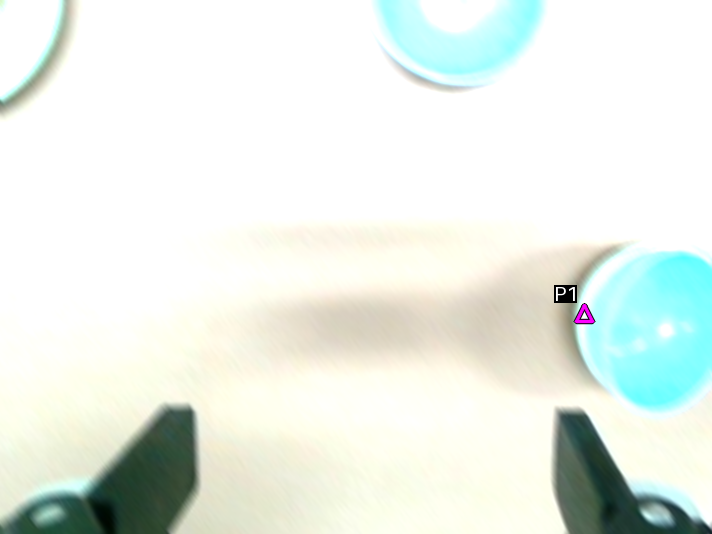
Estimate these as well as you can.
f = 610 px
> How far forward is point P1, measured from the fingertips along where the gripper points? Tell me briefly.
Roughly 13.4 inches ahead of the tips.
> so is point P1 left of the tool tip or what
no
